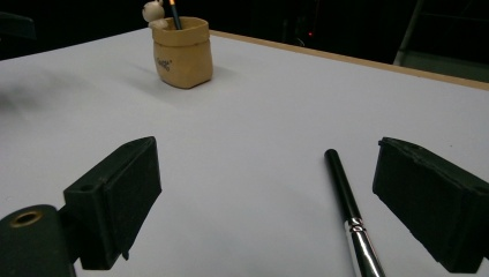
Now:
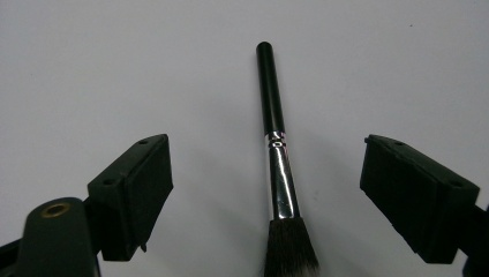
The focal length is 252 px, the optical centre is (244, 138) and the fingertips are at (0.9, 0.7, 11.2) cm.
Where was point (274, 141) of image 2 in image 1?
[354, 226]
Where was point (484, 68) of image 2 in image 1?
out of view
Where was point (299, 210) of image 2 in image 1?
out of view
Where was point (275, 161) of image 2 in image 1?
[358, 244]
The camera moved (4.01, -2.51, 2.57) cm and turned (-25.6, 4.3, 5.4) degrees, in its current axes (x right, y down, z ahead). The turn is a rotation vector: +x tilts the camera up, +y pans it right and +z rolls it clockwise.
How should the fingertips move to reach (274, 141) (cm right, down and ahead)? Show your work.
Match in image 1: (354, 226)
Lens distortion: small
Corrected for the turn = (354, 226) rotated by (25.6, -4.3, -5.4) degrees = (330, 100)
Disparity in x = 330 - 274 = 56 px
Pixels from centre = 330 - 244 = 86 px
Depth = (focal length × move right - pixels from centre × move ahead) / disparity = (252 × 4.01 - 86 × 2.57) / 56 = (1010.52 - 221.02) / 56 = 789.5 / 56 = 14.1 cm
Right of the camera = (x - centre x) × depth / focal length = (274 - 244) × 14.1 / 252 = 1.7 cm
Down from the camera = (y - centre y) × depth / focal length = (141 - 138) × 14.1 / 252 = 0.2 cm
Offset = (right, down, depth) - fingertips = (1.7, 0.2, 14.1) - (0.9, 0.7, 11.2) = (0.8, -0.5, 2.9) cm
Is that point where the fingertips would close? no
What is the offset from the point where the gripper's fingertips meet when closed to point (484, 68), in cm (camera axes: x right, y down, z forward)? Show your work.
Match in image 1: out of view, so can't triangulate
Estimated depth ≈ 16.9 cm
Right of the camera ≈ 16.3 cm
Down from the camera ≈ -4.7 cm
Offset = (right, down, depth) - fingertips = (16.3, -4.7, 16.9) - (0.9, 0.7, 11.2) = (15.4, -5.4, 5.7) cm
Is that point where the fingertips would close? no
